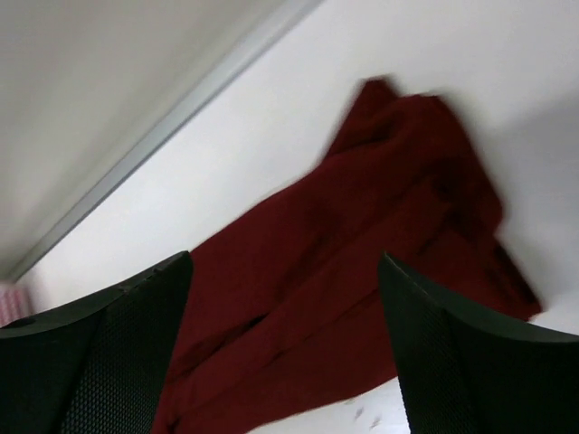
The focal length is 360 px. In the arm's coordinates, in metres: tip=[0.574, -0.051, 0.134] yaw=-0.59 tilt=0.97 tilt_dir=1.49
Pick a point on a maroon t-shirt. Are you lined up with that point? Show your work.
Maroon t-shirt: at (362, 262)
Spot straight below the gripper: (383, 235)
Gap right in the picture ≈ -0.015 m
Gap up in the picture ≈ -0.020 m
Picture right, in the arm's axes = (cos(yaw), sin(yaw)) = (cos(-0.59), sin(-0.59)) = (0.831, -0.556)
Picture up, in the arm's axes = (-sin(yaw), cos(yaw)) = (0.556, 0.831)
Move = gap right × picture right + gap up × picture up = -0.015 × (0.831, -0.556) + (-0.020) × (0.556, 0.831) = (-0.024, -0.008) m
Goal = tip + move = (0.574, -0.051) + (-0.024, -0.008) = (0.550, -0.059) m
Distance to move = √((-0.024)² + (-0.008)²) = 0.025 m
Lined up (within 0.02 m)? 0.025 ≥ 0.02, so no
